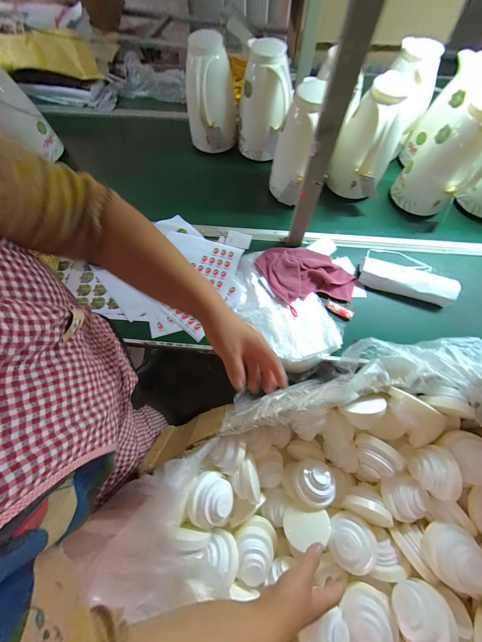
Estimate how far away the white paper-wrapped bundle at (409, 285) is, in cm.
60.9
